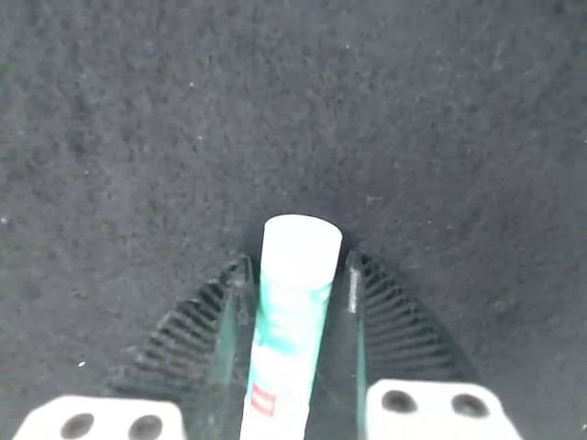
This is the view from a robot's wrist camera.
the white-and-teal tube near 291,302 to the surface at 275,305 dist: 0.5 cm
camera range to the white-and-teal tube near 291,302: 11.7 cm
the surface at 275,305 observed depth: 11.8 cm
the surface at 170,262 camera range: 12.5 cm
